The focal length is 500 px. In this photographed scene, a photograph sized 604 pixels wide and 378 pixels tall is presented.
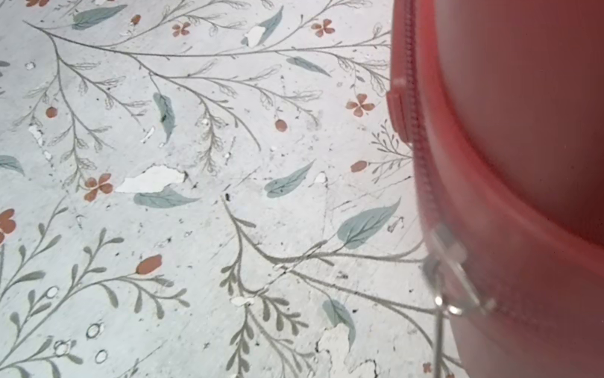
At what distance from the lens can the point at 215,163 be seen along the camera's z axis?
270 mm

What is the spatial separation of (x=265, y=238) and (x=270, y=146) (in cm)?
4.8

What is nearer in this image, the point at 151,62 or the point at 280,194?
the point at 280,194

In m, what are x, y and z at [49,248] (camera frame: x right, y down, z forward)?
(-0.110, 0.024, 0.270)

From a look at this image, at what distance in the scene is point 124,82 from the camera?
316mm

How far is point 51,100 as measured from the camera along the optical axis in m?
0.322

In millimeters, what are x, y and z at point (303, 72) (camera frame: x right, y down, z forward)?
(3, -61, 287)

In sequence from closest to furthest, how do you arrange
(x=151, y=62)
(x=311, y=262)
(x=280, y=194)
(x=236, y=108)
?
(x=311, y=262)
(x=280, y=194)
(x=236, y=108)
(x=151, y=62)

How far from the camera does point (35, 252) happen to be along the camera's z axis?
271 mm

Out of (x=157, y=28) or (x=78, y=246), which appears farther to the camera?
(x=157, y=28)

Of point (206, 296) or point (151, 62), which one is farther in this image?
point (151, 62)

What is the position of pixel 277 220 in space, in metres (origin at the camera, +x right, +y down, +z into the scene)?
(-0.008, 0.013, 0.244)

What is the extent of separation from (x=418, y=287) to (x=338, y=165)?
0.234 ft

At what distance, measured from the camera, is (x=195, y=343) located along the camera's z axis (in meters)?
0.226

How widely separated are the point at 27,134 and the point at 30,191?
38 millimetres

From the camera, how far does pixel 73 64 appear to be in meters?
0.334

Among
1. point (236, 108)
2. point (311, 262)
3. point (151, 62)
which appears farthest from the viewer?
point (151, 62)

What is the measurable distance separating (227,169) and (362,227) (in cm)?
7.7

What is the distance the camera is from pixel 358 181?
24.2 centimetres

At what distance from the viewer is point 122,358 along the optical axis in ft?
0.761

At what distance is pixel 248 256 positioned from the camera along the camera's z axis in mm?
239

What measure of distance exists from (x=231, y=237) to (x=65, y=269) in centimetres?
7.4

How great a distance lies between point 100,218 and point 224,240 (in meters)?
0.064
